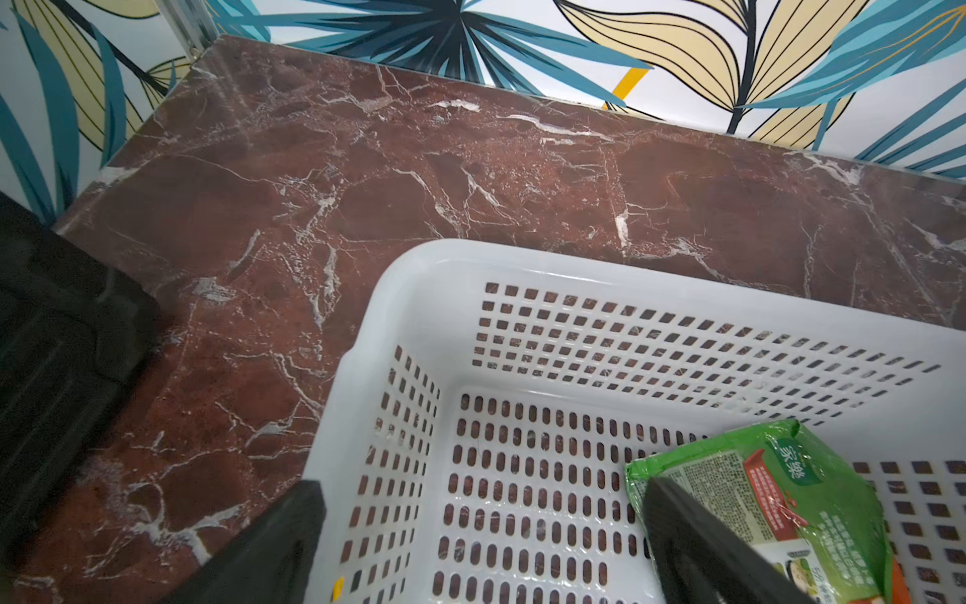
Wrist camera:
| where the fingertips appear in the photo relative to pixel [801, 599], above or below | Above |
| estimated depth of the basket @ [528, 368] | 225 mm |
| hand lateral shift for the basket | Right: 31 mm |
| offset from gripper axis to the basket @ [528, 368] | Right: 31 mm, then down: 51 mm |
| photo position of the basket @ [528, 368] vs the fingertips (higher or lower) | Higher |
